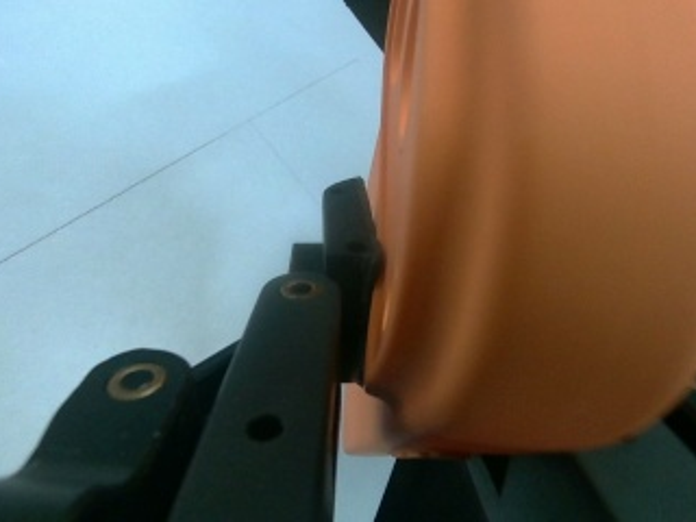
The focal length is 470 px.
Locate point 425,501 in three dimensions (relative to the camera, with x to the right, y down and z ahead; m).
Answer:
(0.044, 0.136, 0.266)

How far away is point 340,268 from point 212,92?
0.782 ft

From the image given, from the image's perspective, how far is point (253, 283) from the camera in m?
0.25

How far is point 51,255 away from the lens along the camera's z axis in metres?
0.18

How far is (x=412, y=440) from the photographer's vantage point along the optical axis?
7.3cm

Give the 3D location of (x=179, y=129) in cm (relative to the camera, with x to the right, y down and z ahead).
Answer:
(-9.2, -7.2, 25.7)

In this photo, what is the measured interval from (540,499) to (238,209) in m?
0.23

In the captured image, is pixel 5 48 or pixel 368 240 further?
pixel 5 48

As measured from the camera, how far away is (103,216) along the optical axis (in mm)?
206

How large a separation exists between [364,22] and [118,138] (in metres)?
0.34

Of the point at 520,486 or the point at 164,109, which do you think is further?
the point at 164,109

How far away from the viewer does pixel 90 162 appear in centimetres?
21.3

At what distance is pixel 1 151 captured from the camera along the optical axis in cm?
18.8

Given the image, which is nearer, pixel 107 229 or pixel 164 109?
pixel 107 229

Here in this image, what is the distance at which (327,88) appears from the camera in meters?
0.38

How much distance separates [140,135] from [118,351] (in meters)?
0.11

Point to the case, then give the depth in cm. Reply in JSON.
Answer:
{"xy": [555, 218], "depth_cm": 4.6}

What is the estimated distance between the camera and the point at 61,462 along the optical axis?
5.0 centimetres
